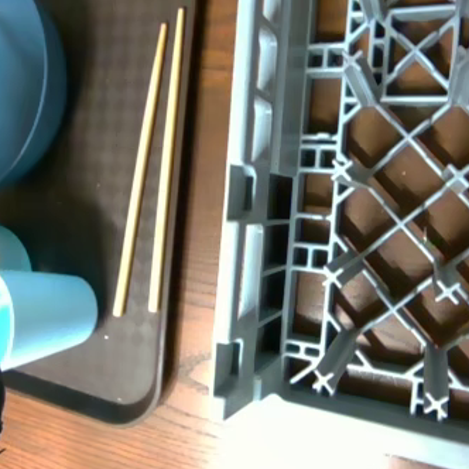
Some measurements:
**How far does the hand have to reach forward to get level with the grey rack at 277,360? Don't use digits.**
one hundred seventy-four millimetres

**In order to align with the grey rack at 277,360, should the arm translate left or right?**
right

